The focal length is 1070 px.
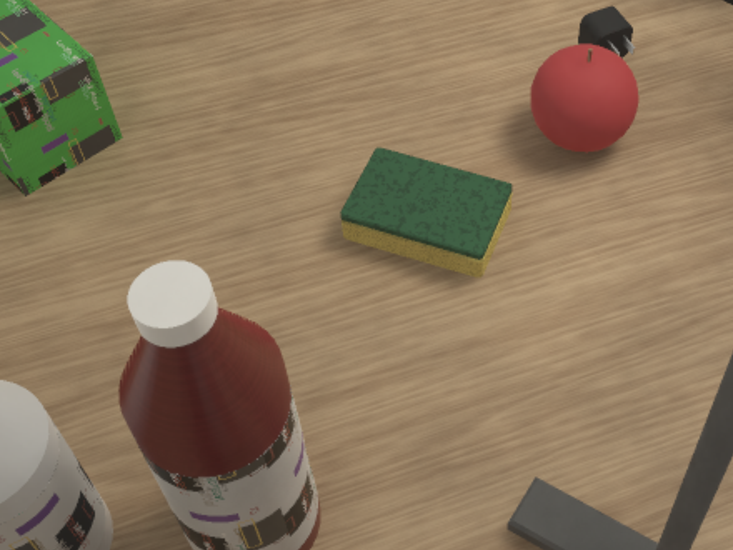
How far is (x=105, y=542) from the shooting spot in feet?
1.851

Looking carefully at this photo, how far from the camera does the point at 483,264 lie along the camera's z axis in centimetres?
64.1

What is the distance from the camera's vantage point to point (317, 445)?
59.5 cm

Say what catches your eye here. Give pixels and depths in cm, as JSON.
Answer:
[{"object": "bottle", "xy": [219, 427], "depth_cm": 43.1}, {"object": "box", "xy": [7, 77], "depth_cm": 66.9}, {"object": "sponge", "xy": [427, 212], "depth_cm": 65.1}, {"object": "plug", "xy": [607, 30], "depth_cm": 72.8}]

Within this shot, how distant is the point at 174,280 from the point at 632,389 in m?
0.300

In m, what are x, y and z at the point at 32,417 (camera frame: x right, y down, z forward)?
(-0.142, 0.061, 0.485)

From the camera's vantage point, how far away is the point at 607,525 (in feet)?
1.777

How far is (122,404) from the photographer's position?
1.470 feet

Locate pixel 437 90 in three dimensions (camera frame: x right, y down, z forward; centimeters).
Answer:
(5.0, -12.9, 74.6)

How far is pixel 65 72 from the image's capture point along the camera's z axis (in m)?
0.671

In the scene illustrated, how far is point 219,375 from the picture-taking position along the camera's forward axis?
1.388 feet

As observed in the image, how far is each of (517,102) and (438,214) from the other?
5.27 inches

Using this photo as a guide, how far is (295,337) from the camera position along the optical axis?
63.6 cm
